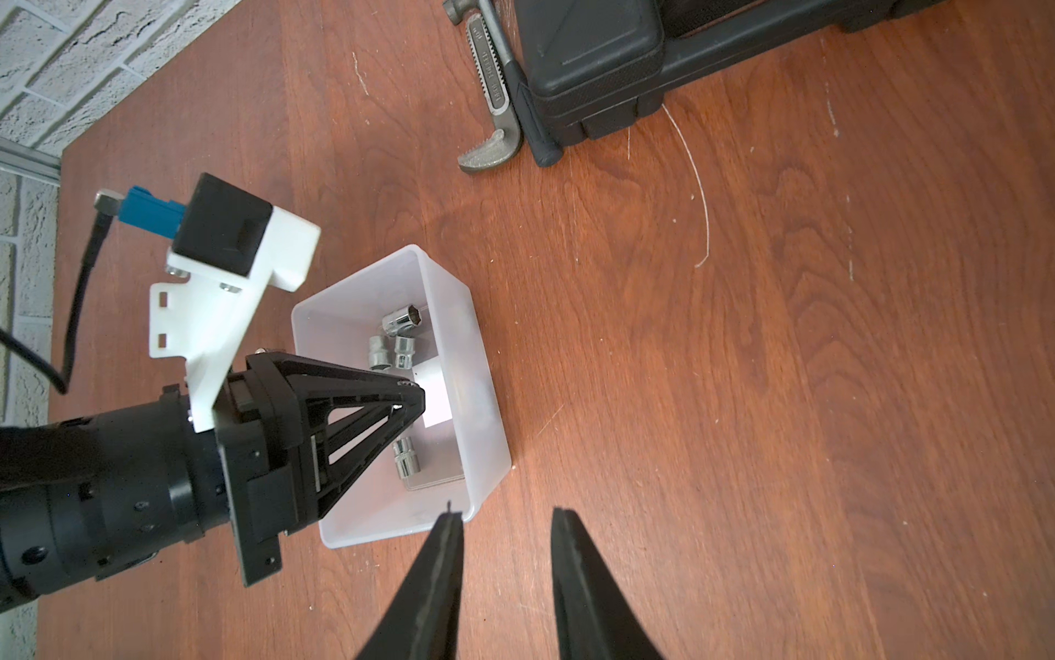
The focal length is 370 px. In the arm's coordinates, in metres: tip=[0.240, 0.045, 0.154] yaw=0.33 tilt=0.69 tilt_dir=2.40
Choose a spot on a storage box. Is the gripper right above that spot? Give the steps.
Storage box: at (360, 294)
Spot straight below the gripper: (598, 440)
Gap right in the picture: about -0.149 m
Gap up in the picture: about 0.089 m
Picture right, in the arm's axes = (cos(yaw), sin(yaw)) = (cos(0.33), sin(0.33)) = (0.946, 0.324)
Picture up, in the arm's axes = (-sin(yaw), cos(yaw)) = (-0.324, 0.946)
Move = gap right * picture right + gap up * picture up = -0.149 * (0.946, 0.324) + 0.089 * (-0.324, 0.946) = (-0.170, 0.036) m
New position = tip + move = (0.240, 0.045) + (-0.170, 0.036) = (0.070, 0.081) m
Distance to move = sqrt((-0.170)^2 + 0.036^2) = 0.174 m
Lined up (within 0.02 m)? 0.174 >= 0.02, so no
